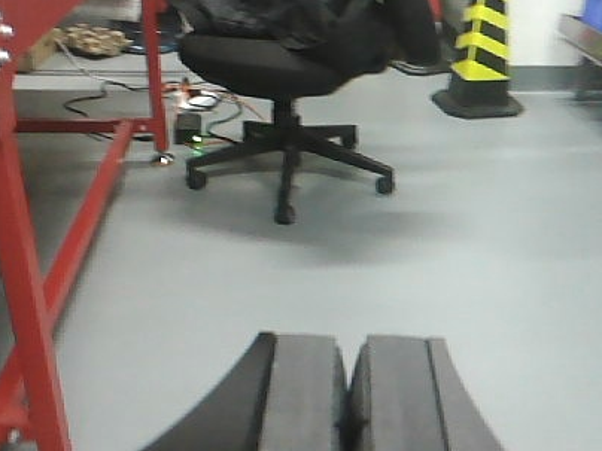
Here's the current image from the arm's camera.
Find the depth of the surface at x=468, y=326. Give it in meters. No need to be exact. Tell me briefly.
The depth of the surface at x=468, y=326 is 1.8 meters.

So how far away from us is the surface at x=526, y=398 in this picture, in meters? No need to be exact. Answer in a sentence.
The camera is separated from the surface at x=526, y=398 by 1.5 meters.

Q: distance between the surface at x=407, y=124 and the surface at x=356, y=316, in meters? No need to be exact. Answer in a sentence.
The distance of the surface at x=407, y=124 from the surface at x=356, y=316 is about 1.4 meters.

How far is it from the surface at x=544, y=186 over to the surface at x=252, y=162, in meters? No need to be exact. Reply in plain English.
Straight-line distance, the surface at x=544, y=186 to the surface at x=252, y=162: 1.0 meters.

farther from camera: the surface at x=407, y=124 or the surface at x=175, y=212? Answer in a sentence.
When the surface at x=407, y=124 and the surface at x=175, y=212 are compared by camera distance, the farther is the surface at x=407, y=124.

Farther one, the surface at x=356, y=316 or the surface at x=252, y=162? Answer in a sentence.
Looking at the surface at x=356, y=316 and the surface at x=252, y=162, the one further back is the surface at x=252, y=162.

